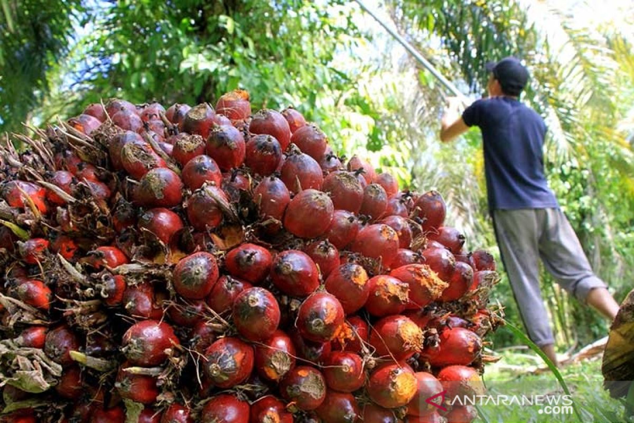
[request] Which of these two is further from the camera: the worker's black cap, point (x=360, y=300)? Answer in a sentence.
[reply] The worker's black cap sits farther back.
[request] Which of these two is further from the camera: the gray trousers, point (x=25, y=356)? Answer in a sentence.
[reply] The gray trousers sit farther back.
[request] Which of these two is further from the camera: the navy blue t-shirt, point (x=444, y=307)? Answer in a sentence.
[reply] The navy blue t-shirt sits farther back.
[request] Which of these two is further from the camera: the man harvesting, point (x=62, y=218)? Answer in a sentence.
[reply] The man harvesting sits farther back.
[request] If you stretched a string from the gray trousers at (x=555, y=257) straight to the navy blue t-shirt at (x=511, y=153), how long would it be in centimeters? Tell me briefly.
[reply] Roughly 61cm in a straight line.
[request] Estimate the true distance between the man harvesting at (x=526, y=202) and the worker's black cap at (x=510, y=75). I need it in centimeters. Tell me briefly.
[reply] About 77cm.
